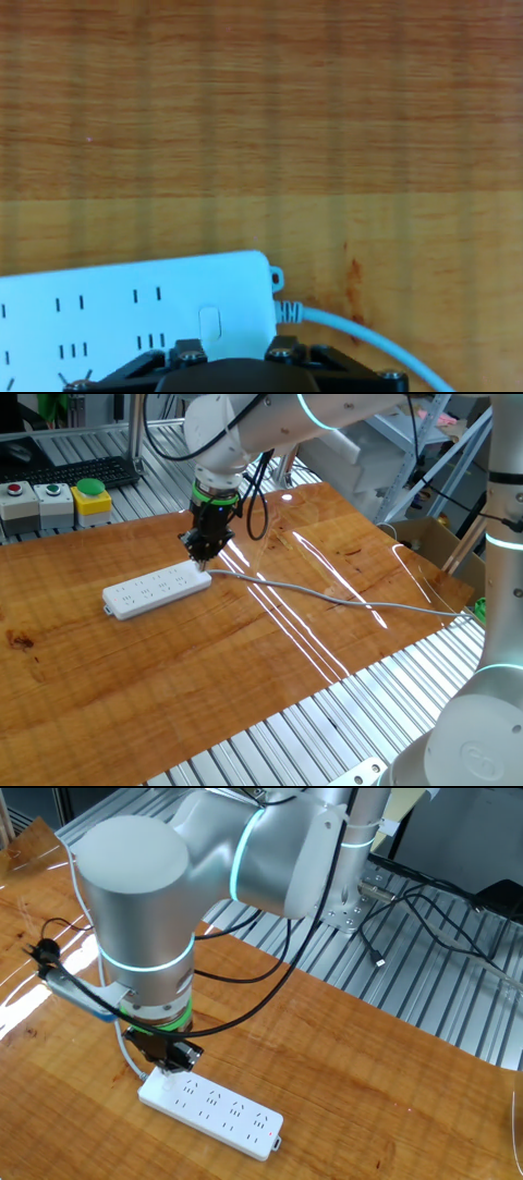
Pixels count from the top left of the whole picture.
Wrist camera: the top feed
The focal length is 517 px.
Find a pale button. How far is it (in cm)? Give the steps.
Location: (208, 324)
Edges: (209, 306), (209, 341)
Size in the image = 341 - 306 = 35 px
Physical size: about 2.0 cm
Distance from the camera = focal length * physical size / size in the image = 517 * 2.0 / 35 = 29.5 cm
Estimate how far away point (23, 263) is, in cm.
31.4
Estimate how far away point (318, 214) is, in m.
0.32
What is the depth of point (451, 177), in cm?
32.5
